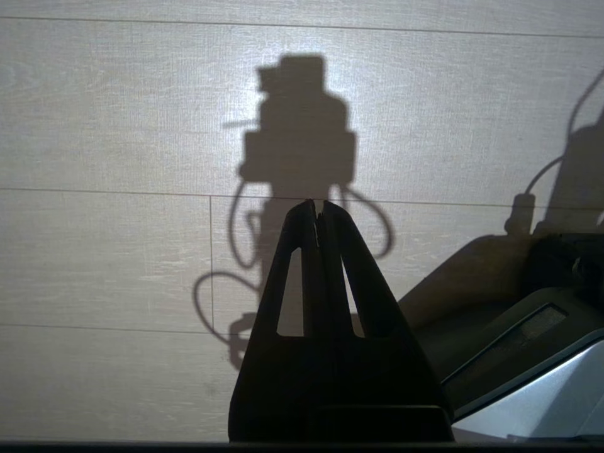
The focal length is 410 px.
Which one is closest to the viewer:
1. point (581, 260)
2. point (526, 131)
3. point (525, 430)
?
point (525, 430)

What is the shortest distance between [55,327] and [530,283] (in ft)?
2.092

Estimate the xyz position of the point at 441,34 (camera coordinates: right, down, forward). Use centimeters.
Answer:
(15.6, -21.5, 46.7)

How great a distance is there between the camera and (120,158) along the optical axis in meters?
0.493

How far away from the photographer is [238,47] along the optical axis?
463 mm

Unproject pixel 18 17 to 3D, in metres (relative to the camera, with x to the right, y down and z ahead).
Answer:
(-0.318, -0.235, 0.445)

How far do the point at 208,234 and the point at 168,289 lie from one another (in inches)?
3.82

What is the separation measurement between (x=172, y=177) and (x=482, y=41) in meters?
0.392

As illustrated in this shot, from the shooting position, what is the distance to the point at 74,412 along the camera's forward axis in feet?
1.970

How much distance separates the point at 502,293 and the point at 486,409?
0.271 metres

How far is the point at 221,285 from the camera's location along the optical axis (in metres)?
0.544

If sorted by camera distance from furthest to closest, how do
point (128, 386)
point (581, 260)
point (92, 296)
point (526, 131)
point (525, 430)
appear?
point (128, 386) → point (92, 296) → point (526, 131) → point (581, 260) → point (525, 430)

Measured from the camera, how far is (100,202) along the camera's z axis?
0.509 meters

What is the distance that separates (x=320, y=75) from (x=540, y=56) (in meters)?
0.249

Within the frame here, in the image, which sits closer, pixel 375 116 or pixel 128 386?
pixel 375 116

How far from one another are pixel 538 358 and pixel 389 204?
0.249 metres

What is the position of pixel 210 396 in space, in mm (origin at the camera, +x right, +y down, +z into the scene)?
(-135, 249, 594)

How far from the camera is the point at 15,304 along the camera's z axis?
1.799 ft

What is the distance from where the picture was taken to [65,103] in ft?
1.552

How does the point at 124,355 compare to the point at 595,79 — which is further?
the point at 124,355

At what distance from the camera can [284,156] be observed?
1.640 ft

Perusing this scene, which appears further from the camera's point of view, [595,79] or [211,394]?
[211,394]

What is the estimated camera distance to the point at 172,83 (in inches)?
18.56
